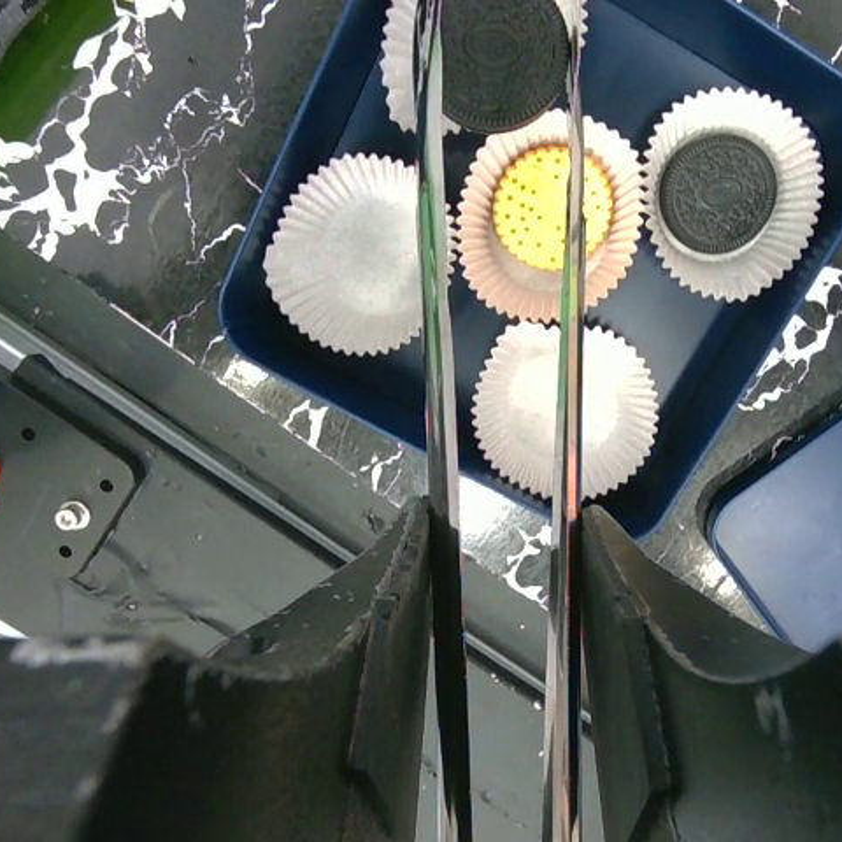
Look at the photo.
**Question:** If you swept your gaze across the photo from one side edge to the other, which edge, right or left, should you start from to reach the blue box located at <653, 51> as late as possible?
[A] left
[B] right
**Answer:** [A]

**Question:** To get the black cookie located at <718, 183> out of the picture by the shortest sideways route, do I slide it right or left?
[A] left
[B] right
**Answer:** [B]

